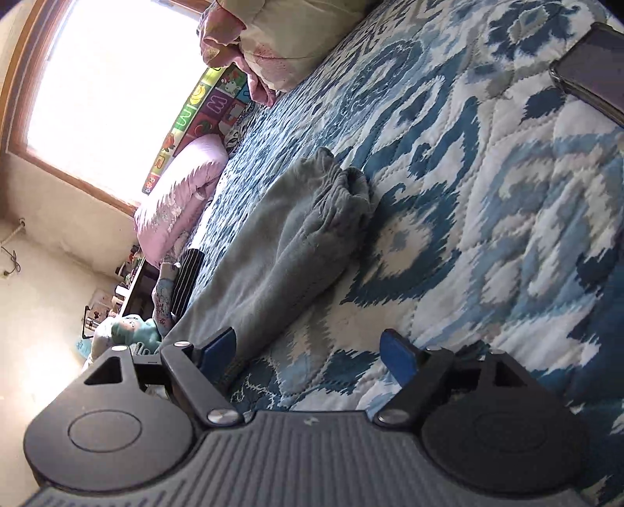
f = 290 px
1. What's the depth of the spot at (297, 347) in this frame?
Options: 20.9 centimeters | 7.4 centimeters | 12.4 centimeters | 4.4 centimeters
20.9 centimeters
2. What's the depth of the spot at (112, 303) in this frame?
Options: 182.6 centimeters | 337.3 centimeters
182.6 centimeters
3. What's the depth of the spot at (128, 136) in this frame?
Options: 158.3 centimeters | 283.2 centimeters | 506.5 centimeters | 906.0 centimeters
158.3 centimeters
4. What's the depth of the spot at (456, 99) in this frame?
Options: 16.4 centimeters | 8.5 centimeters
16.4 centimeters
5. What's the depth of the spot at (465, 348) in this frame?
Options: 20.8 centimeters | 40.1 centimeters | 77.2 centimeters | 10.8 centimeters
10.8 centimeters
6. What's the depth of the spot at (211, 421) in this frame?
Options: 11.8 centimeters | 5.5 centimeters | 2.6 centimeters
5.5 centimeters
